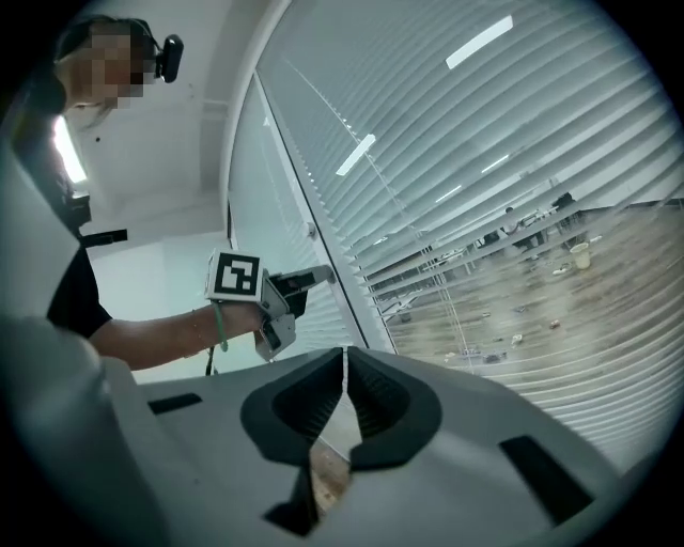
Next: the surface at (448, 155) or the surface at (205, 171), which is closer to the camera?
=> The surface at (448, 155)
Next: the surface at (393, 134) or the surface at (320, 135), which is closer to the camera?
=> The surface at (393, 134)
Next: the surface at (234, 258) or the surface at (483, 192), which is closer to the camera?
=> The surface at (483, 192)
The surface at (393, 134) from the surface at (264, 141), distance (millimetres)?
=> 577 mm
